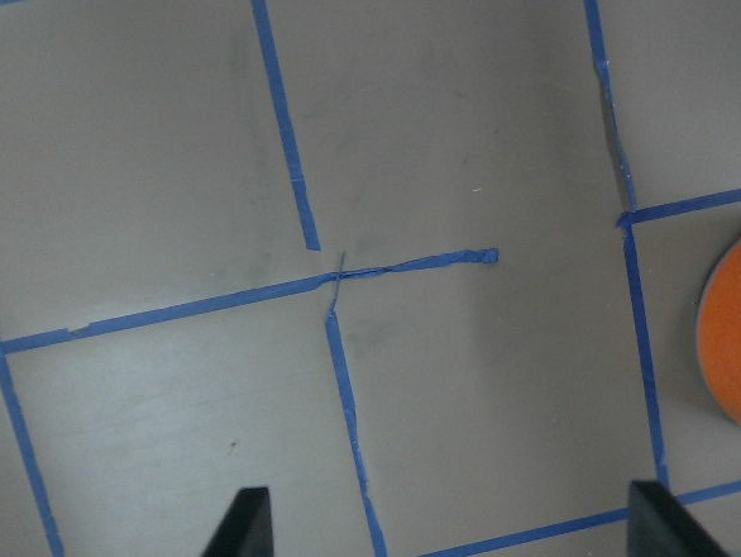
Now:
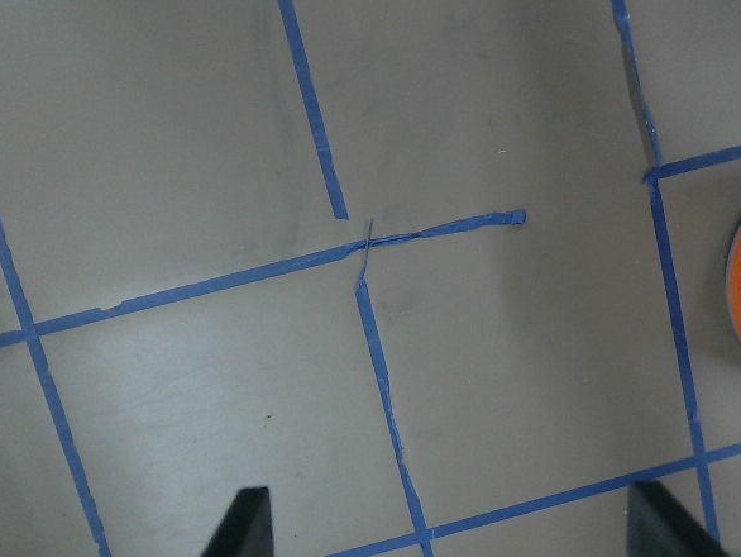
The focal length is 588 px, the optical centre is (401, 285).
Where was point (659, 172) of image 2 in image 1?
[633, 217]
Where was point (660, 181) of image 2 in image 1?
[634, 226]
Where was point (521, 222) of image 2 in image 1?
[493, 260]
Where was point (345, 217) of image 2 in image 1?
[318, 248]
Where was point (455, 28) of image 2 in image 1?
[435, 66]
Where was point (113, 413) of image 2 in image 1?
[77, 434]
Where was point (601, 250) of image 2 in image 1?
[572, 291]
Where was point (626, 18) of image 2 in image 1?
[605, 64]
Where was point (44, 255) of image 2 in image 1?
[15, 274]
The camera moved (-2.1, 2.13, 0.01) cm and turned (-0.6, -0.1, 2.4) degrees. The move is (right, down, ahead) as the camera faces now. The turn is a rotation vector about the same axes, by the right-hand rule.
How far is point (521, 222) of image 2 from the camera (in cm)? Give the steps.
In image 1: (493, 260)
Lens distortion: small
Corrected for the turn = (493, 260) rotated by (0.6, 0.1, -2.4) degrees = (493, 250)
Disparity in x = 493 - 521 = -28 px
Pixels from centre = 493 - 401 = 92 px
Depth = (focal length * move right - pixels from centre * move ahead) / disparity = (588 * (-2.1) - 92 * 0.01) / (-28) = (-1234.8 - 0.92) / (-28) = -1235.72 / (-28) = 44.1 cm
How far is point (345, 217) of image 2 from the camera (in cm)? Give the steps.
In image 1: (318, 248)
Lens distortion: small
Corrected for the turn = (318, 248) rotated by (0.6, 0.1, -2.4) degrees = (317, 245)
Disparity in x = 317 - 345 = -28 px
Pixels from centre = 317 - 401 = -84 px
Depth = (focal length * move right - pixels from centre * move ahead) / disparity = (588 * (-2.1) - (-84) * 0.01) / (-28) = (-1234.8 - (-0.84)) / (-28) = -1233.96 / (-28) = 44.1 cm
